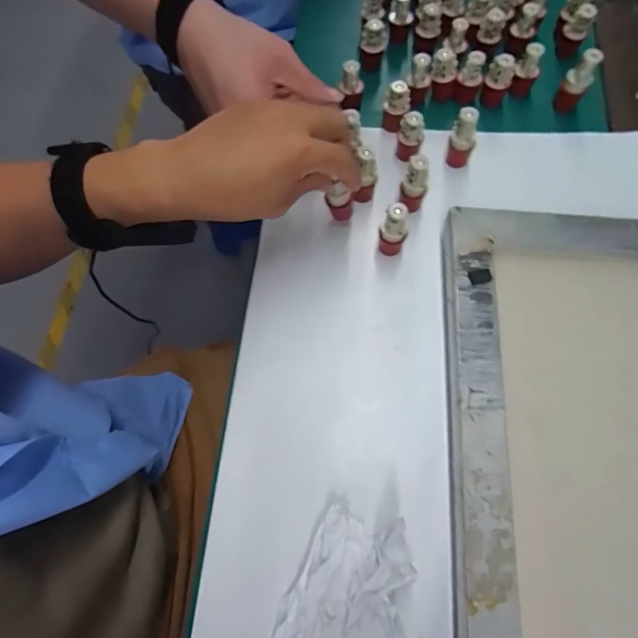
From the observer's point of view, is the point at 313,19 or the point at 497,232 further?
the point at 313,19

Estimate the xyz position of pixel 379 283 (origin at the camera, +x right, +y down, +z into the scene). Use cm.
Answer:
(5.0, -3.0, 36.1)

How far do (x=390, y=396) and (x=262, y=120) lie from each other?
21.0 cm

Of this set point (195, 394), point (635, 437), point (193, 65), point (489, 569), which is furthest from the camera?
point (195, 394)

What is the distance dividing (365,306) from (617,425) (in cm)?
21.2

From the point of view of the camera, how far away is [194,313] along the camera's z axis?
1175 millimetres

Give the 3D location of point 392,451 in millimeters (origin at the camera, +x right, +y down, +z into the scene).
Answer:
(53, 95, 311)

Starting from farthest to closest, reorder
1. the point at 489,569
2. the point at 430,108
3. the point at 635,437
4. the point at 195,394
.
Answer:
the point at 195,394 → the point at 430,108 → the point at 635,437 → the point at 489,569

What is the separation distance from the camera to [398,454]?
1.012ft

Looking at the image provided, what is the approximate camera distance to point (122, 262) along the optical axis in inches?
42.50

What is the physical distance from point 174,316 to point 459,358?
3.261ft

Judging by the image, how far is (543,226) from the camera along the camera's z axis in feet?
1.11

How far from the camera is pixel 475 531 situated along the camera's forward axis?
259mm

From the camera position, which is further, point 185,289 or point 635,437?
point 185,289

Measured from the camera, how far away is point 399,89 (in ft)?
1.22

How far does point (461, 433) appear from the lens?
280 mm

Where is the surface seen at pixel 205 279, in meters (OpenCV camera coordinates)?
(-0.302, -0.106, 1.150)

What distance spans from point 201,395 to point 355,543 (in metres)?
0.30

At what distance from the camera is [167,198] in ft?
0.84

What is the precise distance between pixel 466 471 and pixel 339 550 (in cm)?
9.4

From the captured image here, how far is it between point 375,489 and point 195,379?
1.004 ft

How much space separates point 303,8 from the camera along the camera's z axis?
0.55 m

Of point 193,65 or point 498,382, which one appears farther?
point 193,65
